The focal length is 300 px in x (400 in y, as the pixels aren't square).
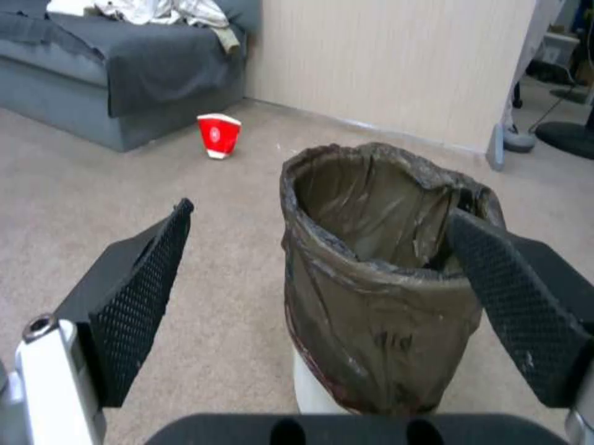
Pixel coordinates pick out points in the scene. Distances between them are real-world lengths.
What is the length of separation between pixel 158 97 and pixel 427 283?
3.465ft

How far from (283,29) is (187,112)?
1.843 ft

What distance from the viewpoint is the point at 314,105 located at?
4.898 ft

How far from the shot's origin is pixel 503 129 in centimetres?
135.8

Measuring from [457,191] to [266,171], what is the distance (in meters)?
0.692

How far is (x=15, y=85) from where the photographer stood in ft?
3.648

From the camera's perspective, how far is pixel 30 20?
952mm

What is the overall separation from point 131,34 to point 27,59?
0.389m

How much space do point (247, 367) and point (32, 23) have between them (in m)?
1.120

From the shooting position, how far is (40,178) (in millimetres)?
829

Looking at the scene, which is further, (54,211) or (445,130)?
(445,130)

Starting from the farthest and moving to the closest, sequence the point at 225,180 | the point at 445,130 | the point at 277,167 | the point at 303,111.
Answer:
the point at 303,111
the point at 445,130
the point at 277,167
the point at 225,180

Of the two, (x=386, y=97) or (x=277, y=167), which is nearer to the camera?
(x=277, y=167)

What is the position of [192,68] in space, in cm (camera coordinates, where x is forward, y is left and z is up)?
(113.9, 40.4, 44.0)

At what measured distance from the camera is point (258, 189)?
0.907 m

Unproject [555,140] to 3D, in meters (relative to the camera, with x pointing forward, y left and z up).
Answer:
(1.469, -1.262, 0.306)

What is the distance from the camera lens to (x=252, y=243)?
0.713 metres

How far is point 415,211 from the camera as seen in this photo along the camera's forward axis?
1.431 ft

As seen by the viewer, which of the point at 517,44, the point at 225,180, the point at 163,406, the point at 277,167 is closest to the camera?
the point at 163,406

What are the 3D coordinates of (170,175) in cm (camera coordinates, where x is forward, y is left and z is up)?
(91.4, 38.9, 10.8)

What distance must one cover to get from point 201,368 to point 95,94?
839 mm

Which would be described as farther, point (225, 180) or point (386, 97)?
point (386, 97)

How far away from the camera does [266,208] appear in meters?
0.834
